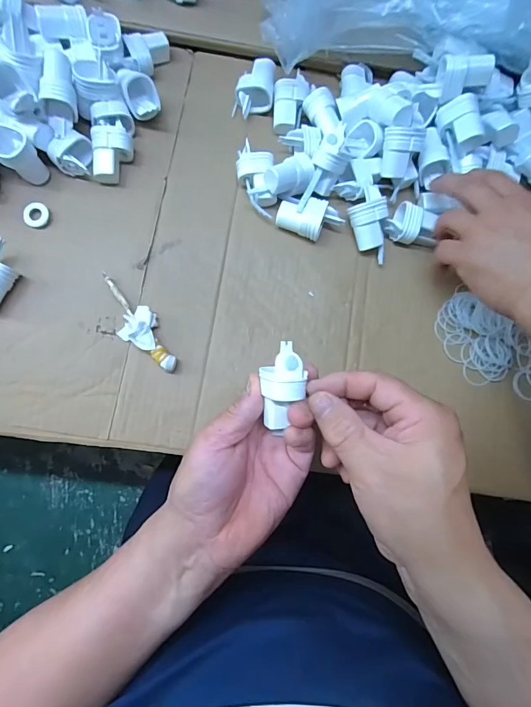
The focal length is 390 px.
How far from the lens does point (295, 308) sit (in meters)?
0.379

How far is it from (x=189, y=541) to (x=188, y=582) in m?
0.030

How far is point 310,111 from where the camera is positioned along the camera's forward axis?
1.270ft

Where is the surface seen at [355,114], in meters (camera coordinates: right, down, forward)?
(0.089, -0.234, 0.384)

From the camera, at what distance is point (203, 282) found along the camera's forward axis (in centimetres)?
37.7

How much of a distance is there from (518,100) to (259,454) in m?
0.427

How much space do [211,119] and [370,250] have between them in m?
0.212

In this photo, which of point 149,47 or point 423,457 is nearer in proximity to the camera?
point 423,457

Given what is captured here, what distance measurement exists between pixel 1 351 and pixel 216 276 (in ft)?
0.661

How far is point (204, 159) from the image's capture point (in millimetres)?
394

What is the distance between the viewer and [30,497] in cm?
98.4

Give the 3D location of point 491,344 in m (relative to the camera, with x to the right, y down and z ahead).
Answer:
(0.220, -0.009, 0.381)

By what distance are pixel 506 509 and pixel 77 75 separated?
0.601 m

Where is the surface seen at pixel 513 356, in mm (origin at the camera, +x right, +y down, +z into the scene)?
(242, 3, 383)

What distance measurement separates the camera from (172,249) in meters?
0.378

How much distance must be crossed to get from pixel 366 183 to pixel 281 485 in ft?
0.941

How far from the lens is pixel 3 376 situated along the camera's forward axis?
13.47 inches

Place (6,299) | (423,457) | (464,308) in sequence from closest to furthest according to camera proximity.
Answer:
(423,457), (6,299), (464,308)

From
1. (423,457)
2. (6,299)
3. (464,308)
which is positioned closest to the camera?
(423,457)

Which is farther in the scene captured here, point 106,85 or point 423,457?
point 106,85

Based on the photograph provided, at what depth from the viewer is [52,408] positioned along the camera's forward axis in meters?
0.342

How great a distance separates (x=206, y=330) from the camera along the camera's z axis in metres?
0.369
